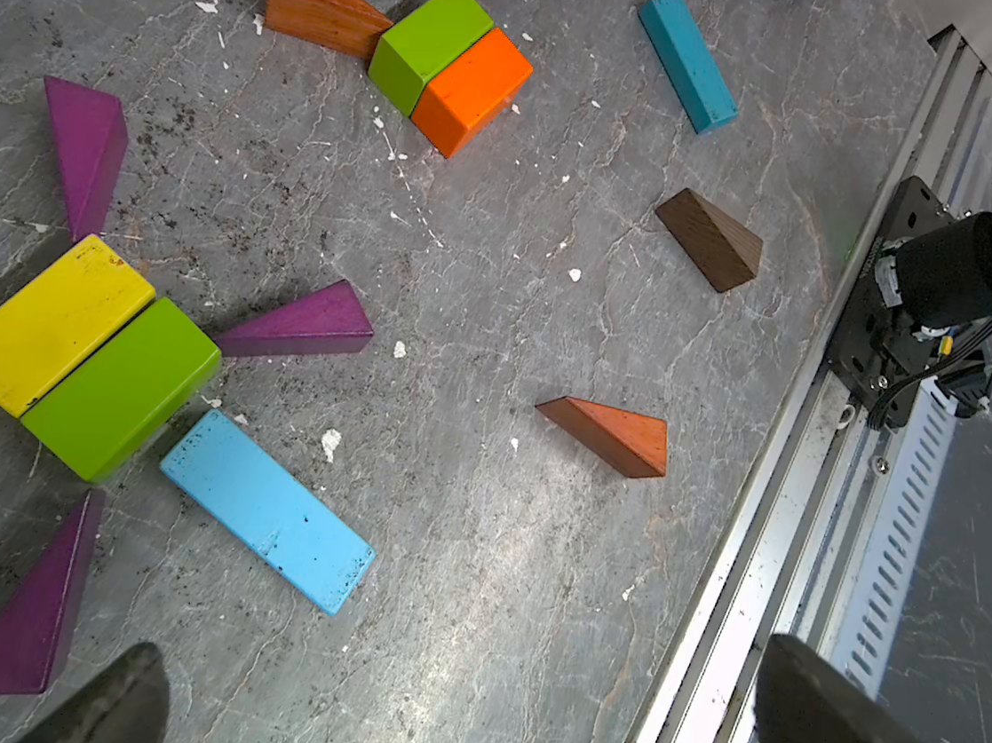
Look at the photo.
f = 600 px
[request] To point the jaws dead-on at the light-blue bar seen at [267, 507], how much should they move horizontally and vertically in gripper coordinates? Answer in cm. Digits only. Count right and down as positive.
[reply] (-7.5, 6.8)
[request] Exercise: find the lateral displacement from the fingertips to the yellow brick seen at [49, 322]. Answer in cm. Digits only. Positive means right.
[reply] -14.2
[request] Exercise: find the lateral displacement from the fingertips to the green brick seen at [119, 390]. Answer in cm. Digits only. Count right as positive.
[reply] -11.9
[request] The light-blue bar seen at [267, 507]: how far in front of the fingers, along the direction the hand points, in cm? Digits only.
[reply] 11.7
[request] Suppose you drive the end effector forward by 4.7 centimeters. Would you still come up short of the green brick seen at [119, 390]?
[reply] Yes
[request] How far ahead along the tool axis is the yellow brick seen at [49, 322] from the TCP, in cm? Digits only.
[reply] 12.4
